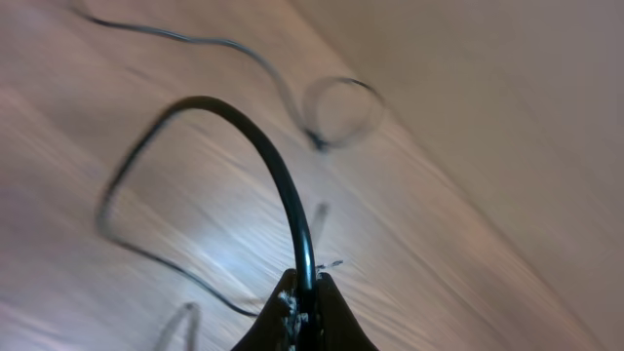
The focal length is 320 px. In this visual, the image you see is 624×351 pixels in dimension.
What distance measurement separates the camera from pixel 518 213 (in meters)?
0.566

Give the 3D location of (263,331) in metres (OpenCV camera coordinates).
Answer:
(-0.009, 0.030, 0.060)

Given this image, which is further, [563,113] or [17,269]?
[563,113]

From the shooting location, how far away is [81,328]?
0.361m

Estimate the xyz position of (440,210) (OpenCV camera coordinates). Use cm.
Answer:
(23.6, 6.3, 58.6)

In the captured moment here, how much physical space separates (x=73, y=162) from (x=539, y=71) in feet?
1.848

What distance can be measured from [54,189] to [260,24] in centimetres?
35.9

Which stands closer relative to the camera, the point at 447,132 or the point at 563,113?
the point at 563,113

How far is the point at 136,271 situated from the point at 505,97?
524mm

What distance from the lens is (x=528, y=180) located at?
1.629 feet

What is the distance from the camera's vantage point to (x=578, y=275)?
59.0 centimetres

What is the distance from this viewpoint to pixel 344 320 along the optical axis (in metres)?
0.064

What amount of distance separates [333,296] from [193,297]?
15.50 inches

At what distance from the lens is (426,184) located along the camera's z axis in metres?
0.581

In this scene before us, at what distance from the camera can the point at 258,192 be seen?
1.510 feet

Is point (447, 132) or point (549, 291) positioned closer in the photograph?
point (447, 132)

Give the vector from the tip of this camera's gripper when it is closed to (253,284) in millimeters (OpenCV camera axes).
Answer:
(-83, 117, 346)

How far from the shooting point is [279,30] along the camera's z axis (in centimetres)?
50.4

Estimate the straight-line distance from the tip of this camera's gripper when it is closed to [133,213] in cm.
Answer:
37.5

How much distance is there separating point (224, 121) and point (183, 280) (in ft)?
0.728

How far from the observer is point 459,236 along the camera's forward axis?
0.598 m

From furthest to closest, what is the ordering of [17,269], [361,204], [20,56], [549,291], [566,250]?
[549,291], [566,250], [361,204], [20,56], [17,269]

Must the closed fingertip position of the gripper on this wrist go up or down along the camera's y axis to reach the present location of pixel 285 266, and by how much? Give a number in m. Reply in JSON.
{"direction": "down", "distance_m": 0.098}

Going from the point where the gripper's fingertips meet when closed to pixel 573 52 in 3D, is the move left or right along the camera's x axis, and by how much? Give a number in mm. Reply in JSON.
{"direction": "right", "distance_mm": 276}

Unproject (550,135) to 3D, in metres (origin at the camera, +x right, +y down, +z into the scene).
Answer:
(0.316, -0.054, 0.416)

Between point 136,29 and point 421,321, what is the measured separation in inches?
24.71

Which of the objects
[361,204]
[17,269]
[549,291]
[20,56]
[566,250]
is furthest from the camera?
[549,291]
